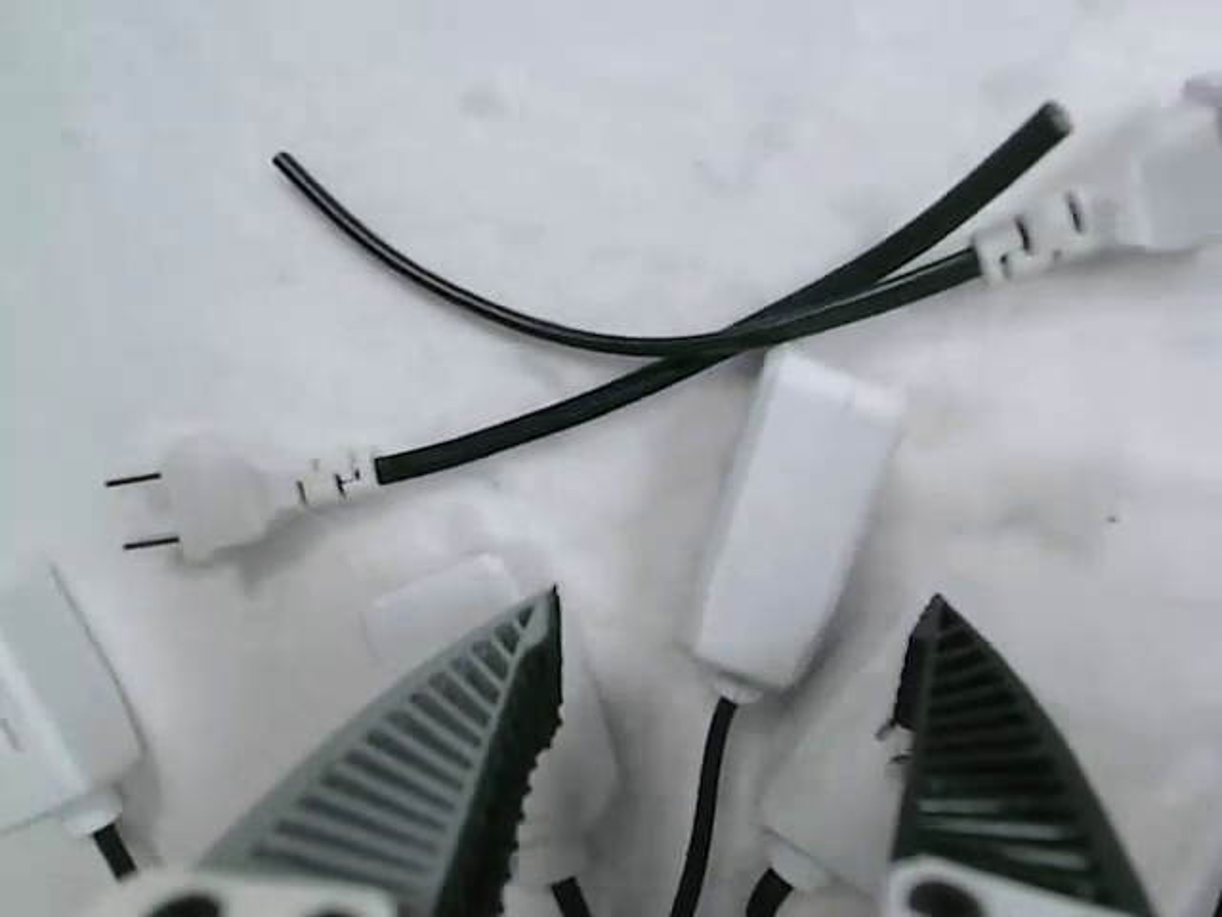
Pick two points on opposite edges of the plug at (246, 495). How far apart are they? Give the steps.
Physical size ≈ 2.2 cm
Opposite edges: (223, 435), (262, 537)
Size in pixels = √((262 − 223)² + (537 − 435)²) = 109 px
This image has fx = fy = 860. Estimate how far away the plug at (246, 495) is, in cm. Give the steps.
Depth = focal length × physical size / size in pixels = 860 × 2.2 / 109 = 17.4 cm
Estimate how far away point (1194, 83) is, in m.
0.130
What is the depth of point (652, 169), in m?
0.147
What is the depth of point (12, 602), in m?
0.169
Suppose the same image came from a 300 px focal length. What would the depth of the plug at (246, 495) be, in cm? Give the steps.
Depth = focal length × physical size / size in pixels = 300 × 2.2 / 109 = 6.1 cm
